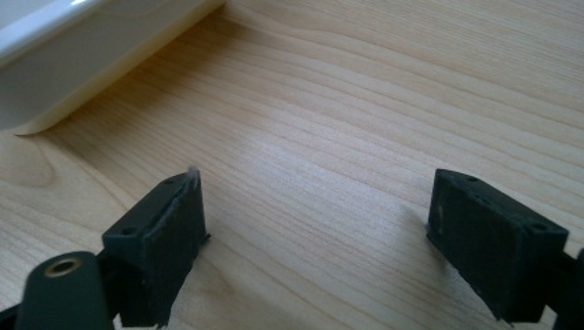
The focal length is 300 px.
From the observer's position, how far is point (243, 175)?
125 millimetres

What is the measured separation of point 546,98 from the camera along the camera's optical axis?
14.6cm

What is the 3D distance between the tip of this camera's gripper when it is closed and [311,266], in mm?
29

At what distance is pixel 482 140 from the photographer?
0.134 metres

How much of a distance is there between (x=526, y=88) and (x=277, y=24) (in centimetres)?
13.5

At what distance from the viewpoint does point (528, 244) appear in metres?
0.060

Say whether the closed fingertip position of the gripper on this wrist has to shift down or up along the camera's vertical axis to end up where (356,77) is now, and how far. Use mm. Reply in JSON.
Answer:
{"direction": "up", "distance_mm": 53}

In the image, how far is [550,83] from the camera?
15.0cm

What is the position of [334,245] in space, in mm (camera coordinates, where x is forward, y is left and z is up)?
(112, -16, -30)

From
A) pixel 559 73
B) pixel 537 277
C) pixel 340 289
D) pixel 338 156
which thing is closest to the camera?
pixel 537 277

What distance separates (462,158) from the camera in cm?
13.0

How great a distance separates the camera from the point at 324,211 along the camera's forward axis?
0.118 metres

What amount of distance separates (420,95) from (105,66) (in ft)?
0.450

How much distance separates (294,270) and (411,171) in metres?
0.064

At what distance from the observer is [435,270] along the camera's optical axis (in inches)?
4.25

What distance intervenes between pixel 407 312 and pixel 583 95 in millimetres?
142

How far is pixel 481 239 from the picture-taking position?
2.84 inches

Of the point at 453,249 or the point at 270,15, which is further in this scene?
the point at 270,15

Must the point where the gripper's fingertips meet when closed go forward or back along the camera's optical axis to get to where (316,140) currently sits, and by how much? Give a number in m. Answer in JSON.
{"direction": "forward", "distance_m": 0.021}

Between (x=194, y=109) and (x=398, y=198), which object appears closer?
(x=398, y=198)

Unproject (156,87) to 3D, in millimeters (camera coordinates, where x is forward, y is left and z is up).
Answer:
(148, 67, 39)

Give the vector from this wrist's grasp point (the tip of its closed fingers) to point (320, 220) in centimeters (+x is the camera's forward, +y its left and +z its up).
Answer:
(0.4, -0.2, -1.3)

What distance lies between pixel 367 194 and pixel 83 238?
0.111 m

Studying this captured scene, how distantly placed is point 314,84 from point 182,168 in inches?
2.94

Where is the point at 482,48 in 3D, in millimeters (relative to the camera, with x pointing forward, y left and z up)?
(162, -105, 64)

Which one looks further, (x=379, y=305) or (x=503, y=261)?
(x=379, y=305)

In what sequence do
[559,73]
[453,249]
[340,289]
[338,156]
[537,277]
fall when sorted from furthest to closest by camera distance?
1. [559,73]
2. [338,156]
3. [340,289]
4. [453,249]
5. [537,277]
